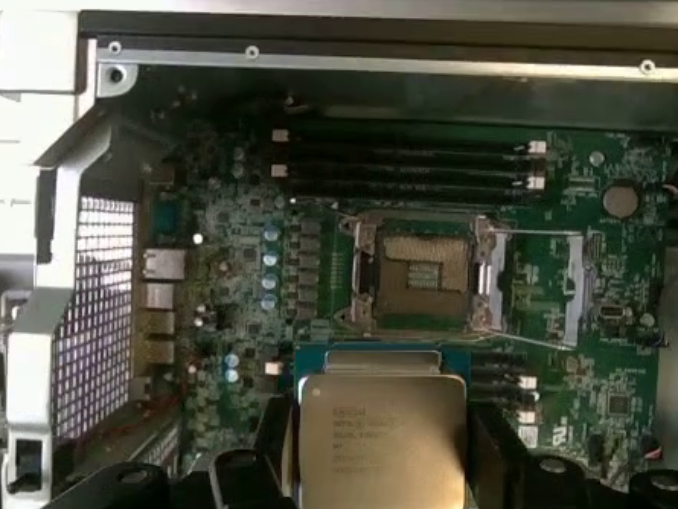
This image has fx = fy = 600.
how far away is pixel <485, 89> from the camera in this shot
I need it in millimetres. 253 mm
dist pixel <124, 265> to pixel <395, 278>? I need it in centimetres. 15.5 cm
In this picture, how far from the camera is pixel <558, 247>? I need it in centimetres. 36.2 cm
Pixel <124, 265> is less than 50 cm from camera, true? Yes
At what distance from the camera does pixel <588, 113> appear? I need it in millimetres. 301 mm
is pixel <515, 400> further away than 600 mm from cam No
